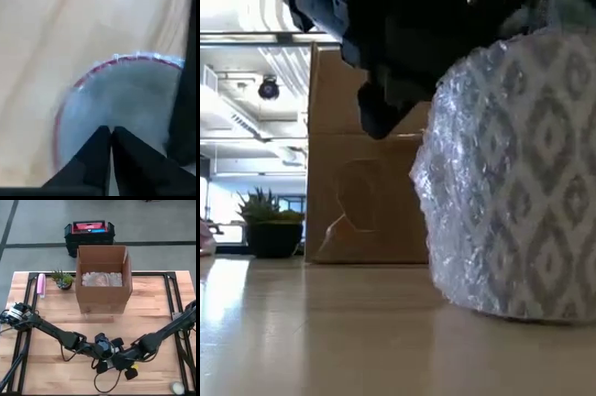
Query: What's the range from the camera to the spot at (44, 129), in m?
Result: ~0.209 meters.
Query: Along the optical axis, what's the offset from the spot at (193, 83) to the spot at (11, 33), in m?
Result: ~0.120 meters.
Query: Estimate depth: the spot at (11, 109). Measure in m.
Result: ~0.209 meters.
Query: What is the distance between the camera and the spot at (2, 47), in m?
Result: ~0.217 meters.
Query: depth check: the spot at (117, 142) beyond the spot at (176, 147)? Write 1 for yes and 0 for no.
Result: 0
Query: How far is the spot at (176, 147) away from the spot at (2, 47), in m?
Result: ~0.175 meters.
